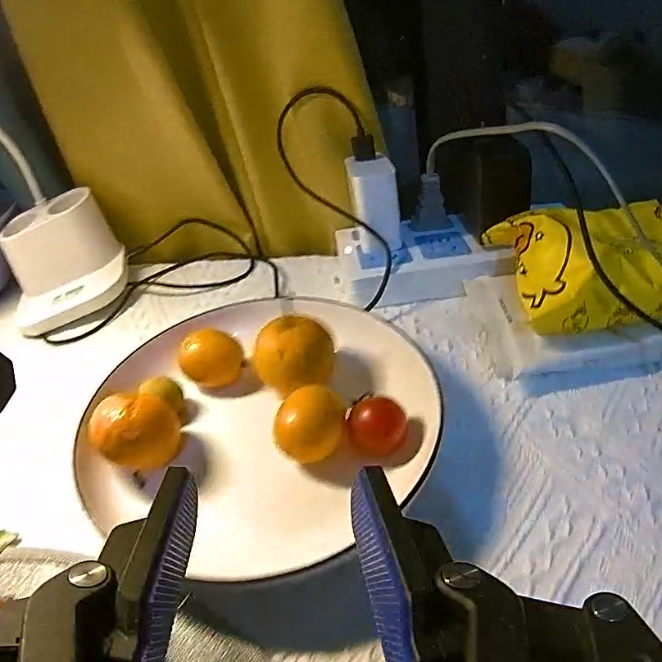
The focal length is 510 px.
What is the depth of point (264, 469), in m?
0.236
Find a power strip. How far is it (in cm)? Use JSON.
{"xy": [404, 258], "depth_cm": 32.2}
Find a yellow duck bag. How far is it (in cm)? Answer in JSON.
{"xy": [579, 299], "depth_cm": 22.3}
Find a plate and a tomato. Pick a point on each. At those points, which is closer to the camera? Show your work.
Plate: pixel (240, 467), depth ≈ 24.0 cm
Tomato: pixel (378, 424), depth ≈ 21.8 cm
Depths: 21.8 < 24.0
Closer to the camera: tomato
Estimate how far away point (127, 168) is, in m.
0.377
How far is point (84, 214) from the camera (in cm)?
37.9
